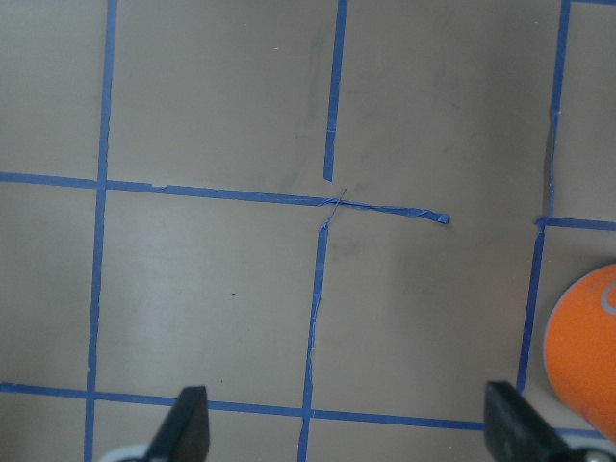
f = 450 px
- What depth would a depth sensor at the camera report for pixel (593, 324), in centimetres? Use a full sentence.
- Pixel (593, 324) appears at a camera distance of 41.8 cm.
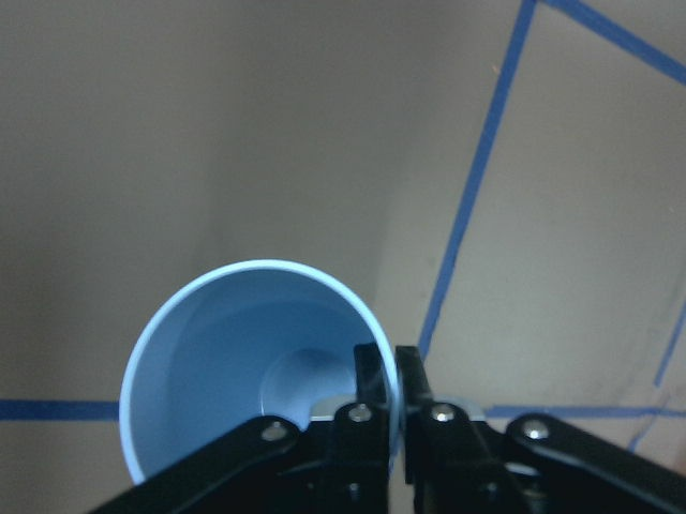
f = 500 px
- What depth would a depth sensor at the camera report for pixel (336, 336), in centimetres? Use a full sentence.
- Pixel (336, 336) appears at a camera distance of 21.1 cm.
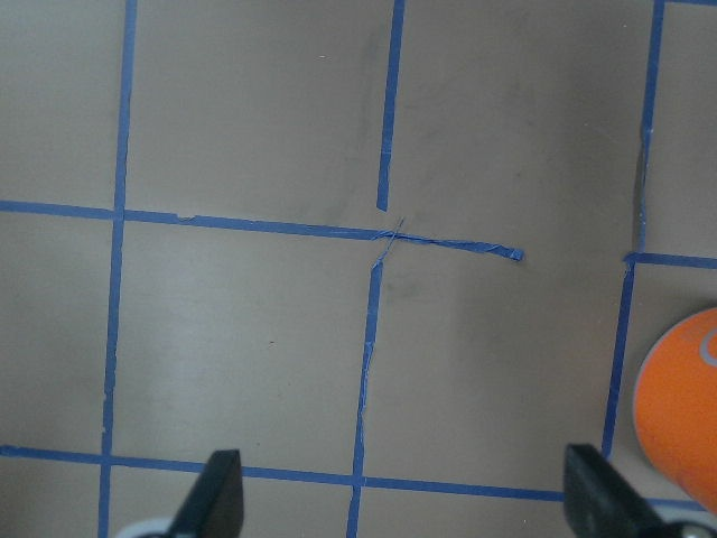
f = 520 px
- What depth would a depth sensor at the camera report for pixel (496, 170), in centimetres? Use a full sentence.
- Pixel (496, 170) appears at a camera distance of 48.0 cm.
